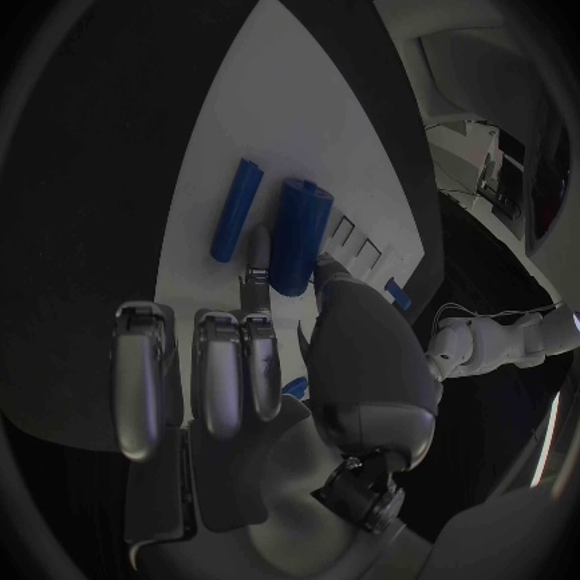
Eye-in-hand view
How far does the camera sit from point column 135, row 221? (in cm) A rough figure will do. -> 8 cm
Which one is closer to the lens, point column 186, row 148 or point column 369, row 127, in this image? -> Point column 186, row 148
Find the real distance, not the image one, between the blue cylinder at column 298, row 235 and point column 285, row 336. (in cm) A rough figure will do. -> 12 cm
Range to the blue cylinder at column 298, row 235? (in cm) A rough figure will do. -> 11 cm
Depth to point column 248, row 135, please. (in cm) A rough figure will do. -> 9 cm
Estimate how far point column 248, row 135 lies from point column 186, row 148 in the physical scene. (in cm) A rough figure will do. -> 4 cm
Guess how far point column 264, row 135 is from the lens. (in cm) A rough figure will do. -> 9 cm
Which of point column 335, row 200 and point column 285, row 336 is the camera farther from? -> Point column 285, row 336
